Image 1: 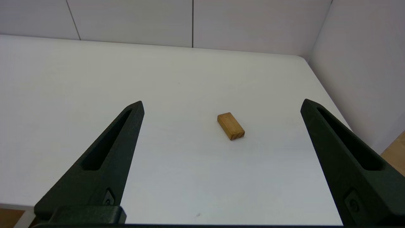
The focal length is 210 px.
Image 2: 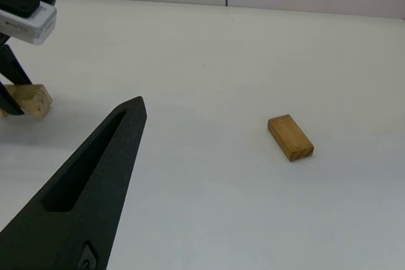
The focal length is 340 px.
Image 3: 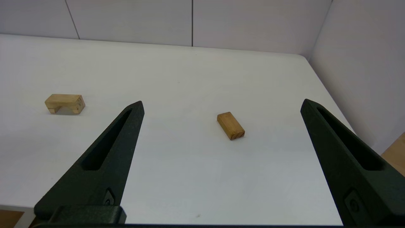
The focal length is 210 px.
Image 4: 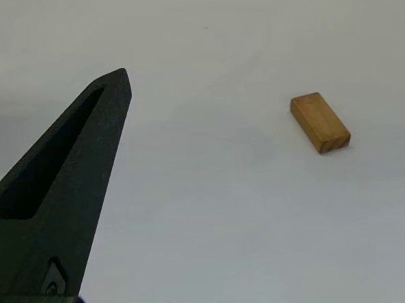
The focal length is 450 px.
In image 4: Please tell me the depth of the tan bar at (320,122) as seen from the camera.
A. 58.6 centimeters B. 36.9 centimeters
B
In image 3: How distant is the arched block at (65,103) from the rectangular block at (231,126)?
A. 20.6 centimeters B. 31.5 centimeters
B
